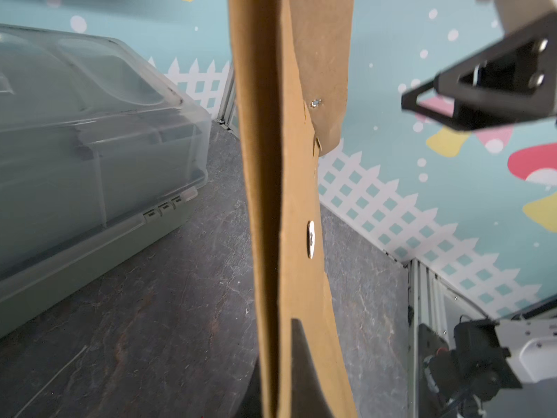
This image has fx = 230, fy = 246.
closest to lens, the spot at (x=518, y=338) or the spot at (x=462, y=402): spot at (x=518, y=338)
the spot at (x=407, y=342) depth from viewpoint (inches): 19.0
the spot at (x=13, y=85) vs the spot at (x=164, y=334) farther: spot at (x=164, y=334)
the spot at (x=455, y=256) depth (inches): 25.1
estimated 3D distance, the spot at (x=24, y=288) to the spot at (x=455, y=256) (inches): 32.6
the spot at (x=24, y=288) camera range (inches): 8.0
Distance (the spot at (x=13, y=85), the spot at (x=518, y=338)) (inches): 25.6
